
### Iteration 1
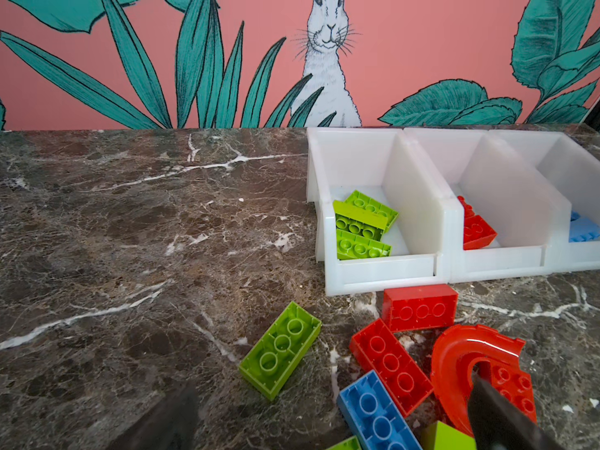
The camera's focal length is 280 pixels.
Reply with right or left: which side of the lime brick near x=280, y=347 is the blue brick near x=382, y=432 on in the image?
Right
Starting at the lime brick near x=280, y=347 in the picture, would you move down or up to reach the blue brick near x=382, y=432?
Down

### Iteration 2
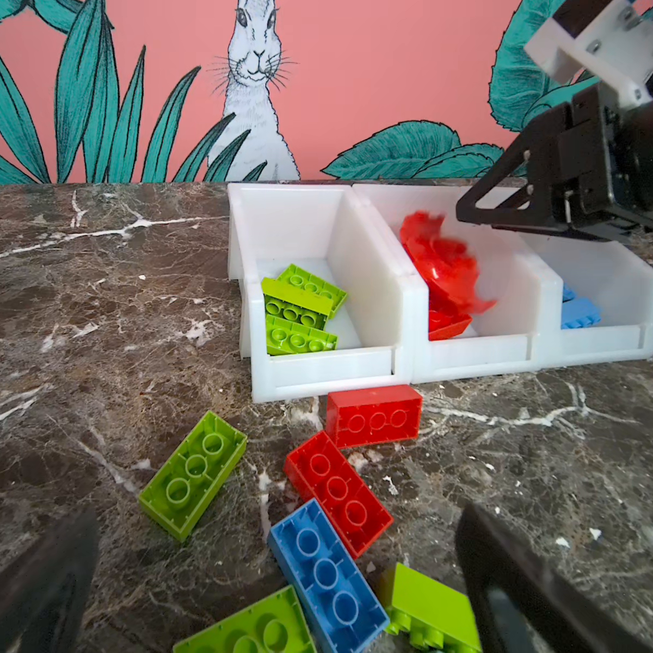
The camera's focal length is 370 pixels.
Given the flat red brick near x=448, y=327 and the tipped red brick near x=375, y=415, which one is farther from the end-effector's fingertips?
The flat red brick
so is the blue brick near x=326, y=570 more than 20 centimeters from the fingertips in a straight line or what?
No
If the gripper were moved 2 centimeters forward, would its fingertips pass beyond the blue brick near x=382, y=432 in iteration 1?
No
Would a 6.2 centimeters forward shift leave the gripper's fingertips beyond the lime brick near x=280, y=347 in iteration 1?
No
